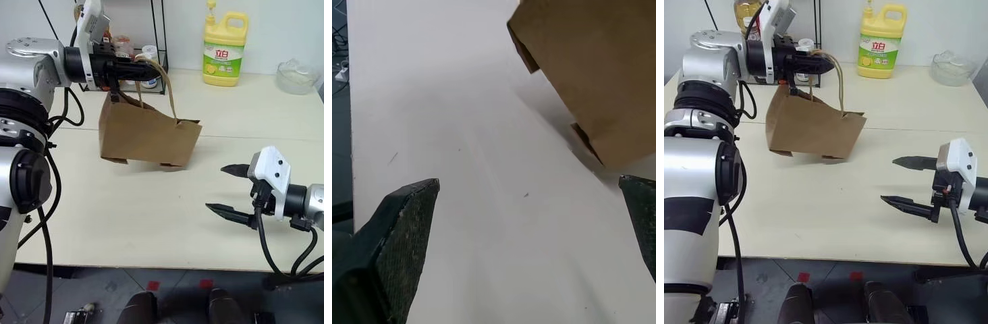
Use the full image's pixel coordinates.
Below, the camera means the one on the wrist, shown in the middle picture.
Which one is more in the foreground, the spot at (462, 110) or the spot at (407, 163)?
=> The nearer to the camera, of the spot at (462, 110) and the spot at (407, 163), is the spot at (407, 163).
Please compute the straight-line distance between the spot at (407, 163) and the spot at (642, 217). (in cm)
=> Straight-line distance, the spot at (407, 163) to the spot at (642, 217): 24.8 centimetres.
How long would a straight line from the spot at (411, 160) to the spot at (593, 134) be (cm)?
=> The distance of the spot at (411, 160) from the spot at (593, 134) is about 19.6 centimetres.
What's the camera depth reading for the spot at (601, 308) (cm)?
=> Along the camera's viewing axis, the spot at (601, 308) is 20.0 centimetres out.
